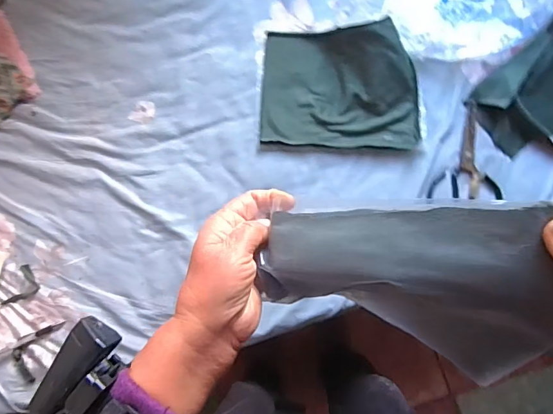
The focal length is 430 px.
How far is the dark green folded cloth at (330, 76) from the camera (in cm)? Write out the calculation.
Edge pixels: (261, 84), (417, 84)
Actual size ≈ 27.0 cm
Size in pixels = 417 - 261 = 156 px
Depth = focal length * actual size / size in pixels = 430 * 27.0 / 156 = 74.4 cm
